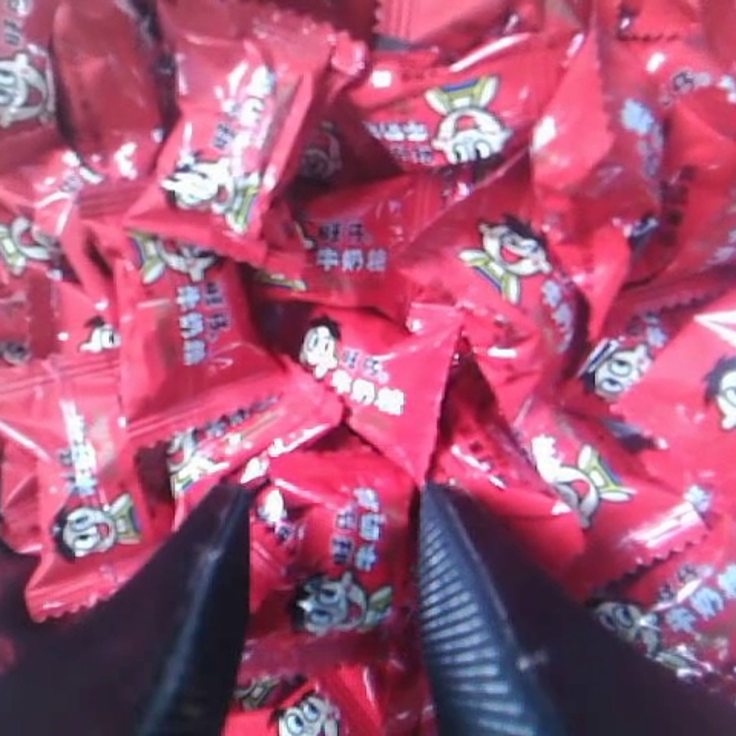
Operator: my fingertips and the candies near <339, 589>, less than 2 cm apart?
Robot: yes
